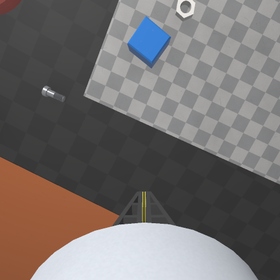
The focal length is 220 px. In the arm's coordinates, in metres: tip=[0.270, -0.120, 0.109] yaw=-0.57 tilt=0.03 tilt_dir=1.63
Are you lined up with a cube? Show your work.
Cube: pixel (149, 42)
Where the gripper would land: (145, 156)
Gap right in the image ≈ 0.004 m
Gap up in the image ≈ 0.129 m
Image right, in the arm's axes = (cos(yaw), sin(yaw)) = (cos(-0.57), sin(-0.57)) = (0.842, -0.540)
Image up, in the arm's axes = (-sin(yaw), cos(yaw)) = (0.540, 0.842)
Move = gap right × image right + gap up × image up = 0.004 × (0.842, -0.540) + 0.129 × (0.540, 0.842) = (0.073, 0.106) m
Target = tip + move = (0.270, -0.120) + (0.073, 0.106) = (0.343, -0.014) m
Distance to move = √(0.073² + 0.106²) = 0.129 m
Lined up (within 0.02 m)? 0.129 ≥ 0.02, so no
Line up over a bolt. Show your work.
Bolt: pixel (52, 94)
Where the gripper would land: (145, 156)
Gap right in the image ≈ -0.111 m
Gap up in the image ≈ 0.079 m
Image right, in the arm's axes = (cos(yaw), sin(yaw)) = (cos(-0.57), sin(-0.57)) = (0.842, -0.540)
Image up, in the arm's axes = (-sin(yaw), cos(yaw)) = (0.540, 0.842)
Move = gap right × image right + gap up × image up = -0.111 × (0.842, -0.540) + 0.079 × (0.540, 0.842) = (-0.051, 0.126) m
Target = tip + move = (0.270, -0.120) + (-0.051, 0.126) = (0.219, 0.006) m
Distance to move = √((-0.051)² + 0.126²) = 0.136 m
Lined up to begin with (within 0.02 m)? 0.136 ≥ 0.02, so no
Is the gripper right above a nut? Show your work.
Nut: pixel (183, 15)
Where the gripper would land: (145, 156)
Gap right in the image ≈ 0.041 m
Gap up in the image ≈ 0.163 m
Image right, in the arm's axes = (cos(yaw), sin(yaw)) = (cos(-0.57), sin(-0.57)) = (0.842, -0.540)
Image up, in the arm's axes = (-sin(yaw), cos(yaw)) = (0.540, 0.842)
Move = gap right × image right + gap up × image up = 0.041 × (0.842, -0.540) + 0.163 × (0.540, 0.842) = (0.123, 0.115) m
Target = tip + move = (0.270, -0.120) + (0.123, 0.115) = (0.393, -0.005) m
Distance to move = √(0.123² + 0.115²) = 0.168 m
Lined up (within 0.02 m)? 0.168 ≥ 0.02, so no
